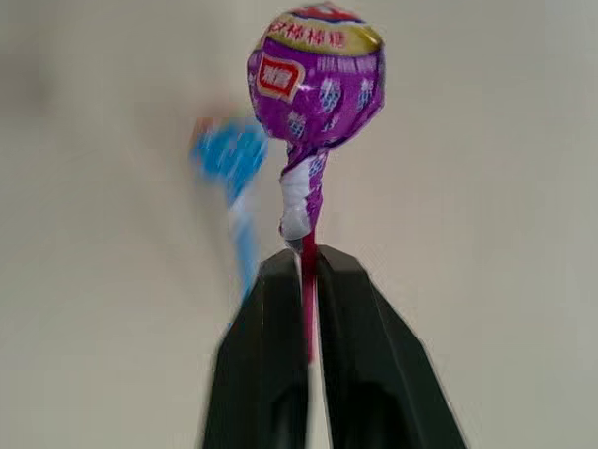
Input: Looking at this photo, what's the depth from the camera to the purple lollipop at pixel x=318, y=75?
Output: It's 8.5 cm away.
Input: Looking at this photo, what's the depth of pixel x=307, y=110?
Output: It's 8.7 cm away.
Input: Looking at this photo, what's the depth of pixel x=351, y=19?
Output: It's 9.0 cm away.
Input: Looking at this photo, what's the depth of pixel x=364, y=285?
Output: It's 7.6 cm away.
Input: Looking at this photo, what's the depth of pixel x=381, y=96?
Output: It's 9.2 cm away.
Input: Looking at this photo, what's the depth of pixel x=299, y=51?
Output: It's 8.6 cm away.
